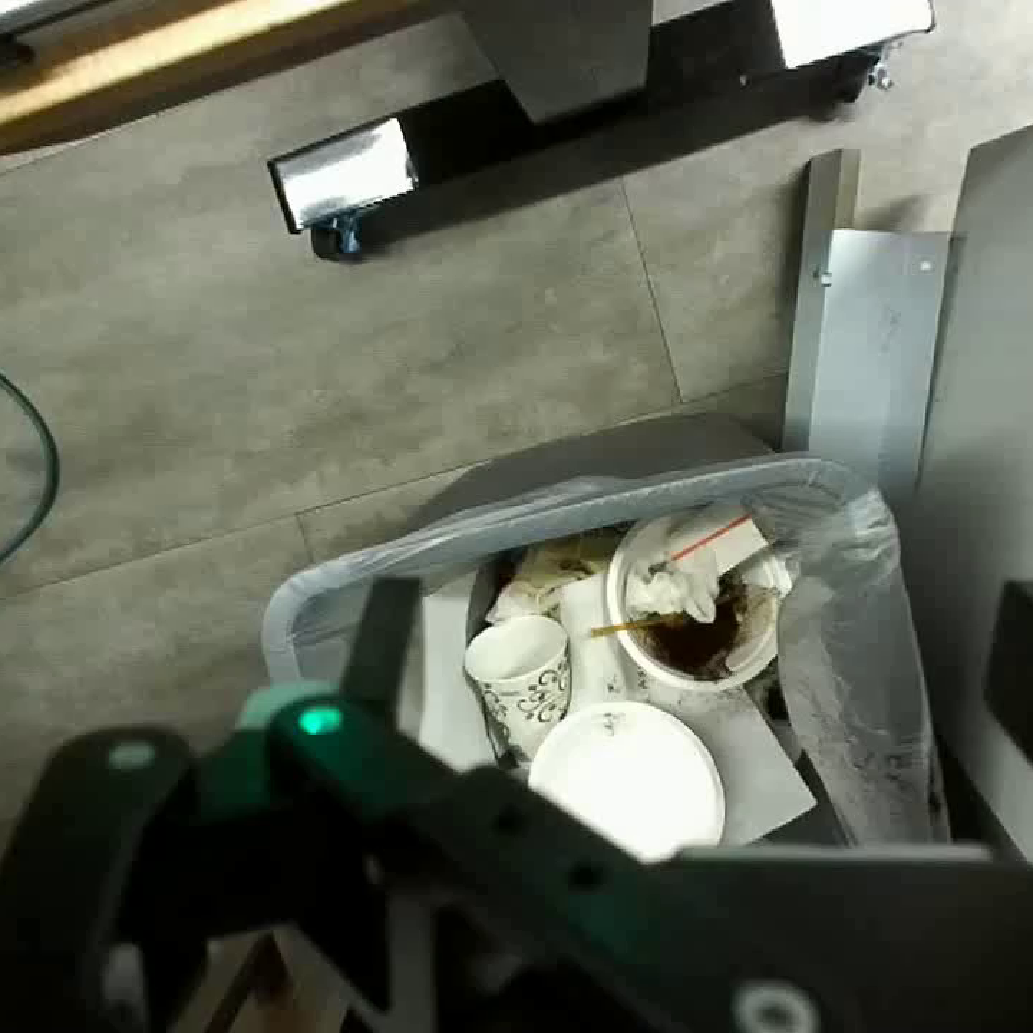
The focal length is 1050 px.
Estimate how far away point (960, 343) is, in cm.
86.2
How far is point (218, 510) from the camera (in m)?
1.24
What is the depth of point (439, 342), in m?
1.16
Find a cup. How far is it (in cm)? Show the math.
Pixel: (522, 702)
Edge pixels: (502, 620), (549, 732)
Span in pixels = sqrt((549 - 502)**2 + (732 - 620)**2) = 121 px
Real span ~ 10.3 cm
Depth = focal length * real span / span in pixels = 1050 * 10.3 / 121 = 89.4 cm
